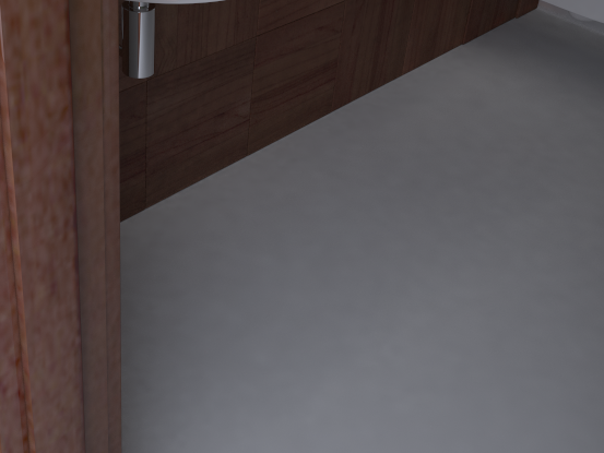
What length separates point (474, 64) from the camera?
2.81m

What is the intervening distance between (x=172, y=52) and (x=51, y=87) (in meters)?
1.17

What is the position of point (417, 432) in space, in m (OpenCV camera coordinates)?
(0.20, 0.35, 1.68)

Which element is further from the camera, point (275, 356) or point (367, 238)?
point (367, 238)

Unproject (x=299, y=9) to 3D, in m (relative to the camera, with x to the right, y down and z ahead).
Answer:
(-0.01, -0.50, 2.19)

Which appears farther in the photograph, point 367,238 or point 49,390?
point 367,238

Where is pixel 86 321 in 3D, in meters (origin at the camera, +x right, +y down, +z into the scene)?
(-0.22, 0.10, 1.01)

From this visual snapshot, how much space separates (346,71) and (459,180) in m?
0.42

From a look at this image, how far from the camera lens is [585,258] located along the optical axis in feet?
6.94

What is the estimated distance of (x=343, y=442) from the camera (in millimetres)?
1647

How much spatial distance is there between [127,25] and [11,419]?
79 cm

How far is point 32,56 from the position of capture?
0.75 metres

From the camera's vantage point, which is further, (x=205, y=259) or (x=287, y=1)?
(x=287, y=1)

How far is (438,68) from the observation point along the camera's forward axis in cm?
277

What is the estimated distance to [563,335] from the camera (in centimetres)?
191

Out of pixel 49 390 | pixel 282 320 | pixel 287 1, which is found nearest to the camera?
pixel 49 390

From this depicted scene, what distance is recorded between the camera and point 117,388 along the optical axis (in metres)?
1.12

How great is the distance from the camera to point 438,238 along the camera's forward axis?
6.96 feet

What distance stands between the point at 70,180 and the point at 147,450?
0.85 meters

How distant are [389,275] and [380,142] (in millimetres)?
515

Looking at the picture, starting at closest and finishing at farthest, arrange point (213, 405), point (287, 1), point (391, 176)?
point (213, 405), point (287, 1), point (391, 176)

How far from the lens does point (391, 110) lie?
2547mm

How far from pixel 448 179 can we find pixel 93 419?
4.52 ft
